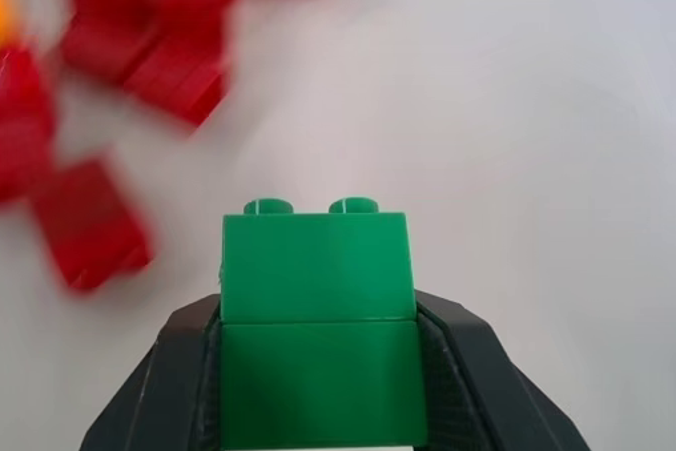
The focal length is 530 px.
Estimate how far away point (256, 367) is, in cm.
8.2
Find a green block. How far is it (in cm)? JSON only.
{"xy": [301, 385], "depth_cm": 8.1}
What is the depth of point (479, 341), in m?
0.074
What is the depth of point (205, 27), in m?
0.218
